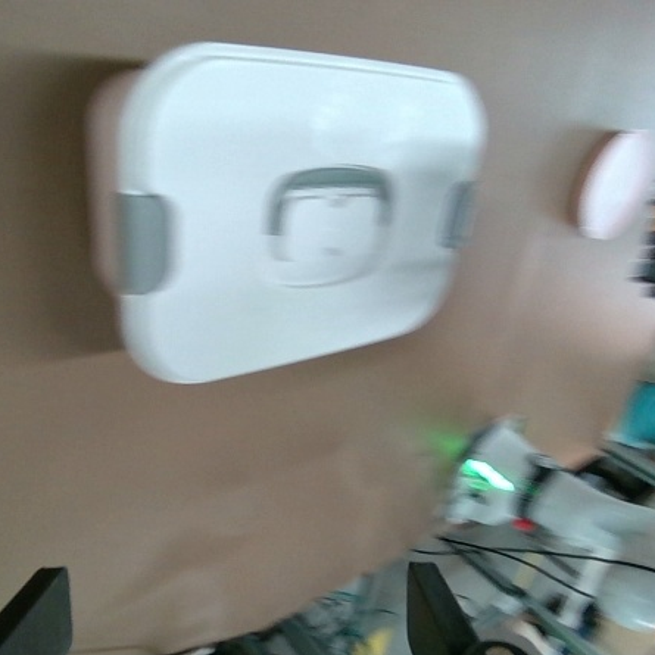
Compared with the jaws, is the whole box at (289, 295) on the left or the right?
right

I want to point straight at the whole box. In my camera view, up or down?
up

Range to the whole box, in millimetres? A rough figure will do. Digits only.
455

